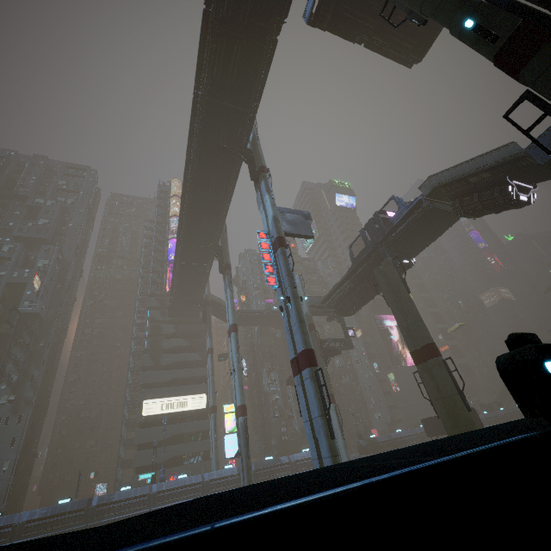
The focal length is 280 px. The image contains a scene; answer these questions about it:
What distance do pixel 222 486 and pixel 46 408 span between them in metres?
38.3

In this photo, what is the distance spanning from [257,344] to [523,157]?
2042 inches

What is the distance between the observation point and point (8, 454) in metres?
39.1

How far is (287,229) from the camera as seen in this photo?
79.7 ft

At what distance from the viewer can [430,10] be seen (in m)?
9.61

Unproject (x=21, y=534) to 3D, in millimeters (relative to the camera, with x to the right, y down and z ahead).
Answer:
(-24745, 25164, 26797)

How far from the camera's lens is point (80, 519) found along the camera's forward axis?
94.6 feet

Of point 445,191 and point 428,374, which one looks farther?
point 445,191

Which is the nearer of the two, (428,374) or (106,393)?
(428,374)

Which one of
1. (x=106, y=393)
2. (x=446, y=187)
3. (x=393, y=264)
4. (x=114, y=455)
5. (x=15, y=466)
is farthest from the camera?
(x=106, y=393)

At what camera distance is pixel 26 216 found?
201ft

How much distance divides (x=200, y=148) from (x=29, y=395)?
47217 millimetres

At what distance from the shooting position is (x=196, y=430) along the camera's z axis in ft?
152

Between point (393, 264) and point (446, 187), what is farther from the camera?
point (393, 264)

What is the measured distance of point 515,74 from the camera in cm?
713

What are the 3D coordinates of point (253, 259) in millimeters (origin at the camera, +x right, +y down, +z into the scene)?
(-5738, -4162, 72000)

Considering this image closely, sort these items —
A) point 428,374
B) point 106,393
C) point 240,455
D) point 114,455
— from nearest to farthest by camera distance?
point 428,374 → point 240,455 → point 114,455 → point 106,393

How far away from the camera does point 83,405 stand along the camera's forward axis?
65.0 m

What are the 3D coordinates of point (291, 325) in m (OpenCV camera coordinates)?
(1.04, 3.30, 18.05)

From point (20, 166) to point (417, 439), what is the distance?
342 ft

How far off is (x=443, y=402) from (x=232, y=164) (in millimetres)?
28686

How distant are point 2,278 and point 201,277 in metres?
36.1

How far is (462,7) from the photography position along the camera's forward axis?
846 cm
